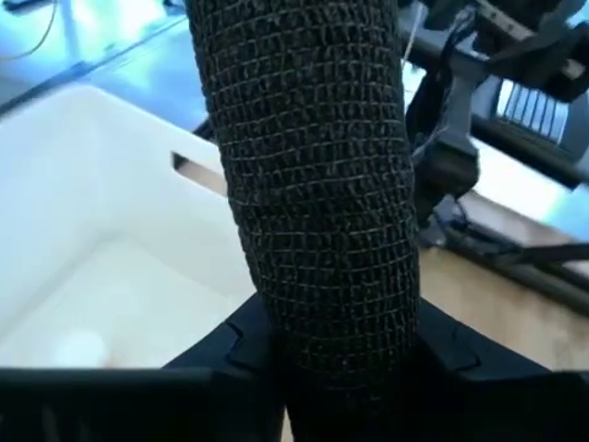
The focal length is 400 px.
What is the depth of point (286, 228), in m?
0.070
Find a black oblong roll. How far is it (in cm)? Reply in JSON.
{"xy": [300, 60], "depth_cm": 6.5}
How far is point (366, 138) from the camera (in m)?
0.068
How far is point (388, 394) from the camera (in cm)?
7.2
